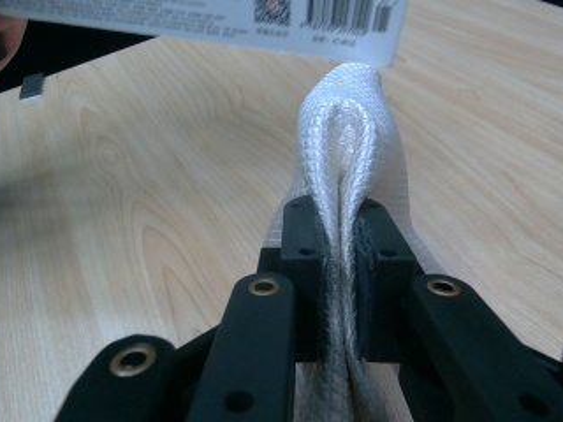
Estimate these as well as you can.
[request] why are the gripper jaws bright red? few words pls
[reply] They're black, not red.
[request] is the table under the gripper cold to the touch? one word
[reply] Unknown
[request] In this picture, how far from the camera is point [120, 312]? Answer in a sentence.
[reply] The distance from the camera to point [120, 312] is 224 mm.
[request] What's the camera depth reading for point [518, 196]? Answer in a sentence.
[reply] The z-distance from the camera to point [518, 196] is 244 mm.
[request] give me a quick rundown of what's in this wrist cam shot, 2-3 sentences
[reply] A black two-jaw gripper is pinching a folded white textured fabric over a light wood-grain surface. At the top edge there's part of a pale package with printed text, a barcode and a square code. A bit of a person's hand shows at the upper left, near a dark area past the table edge.
[request] What's the depth of point [442, 150] in this frame? Answer in a sentence.
[reply] From where the picture was taken, point [442, 150] is about 279 mm away.
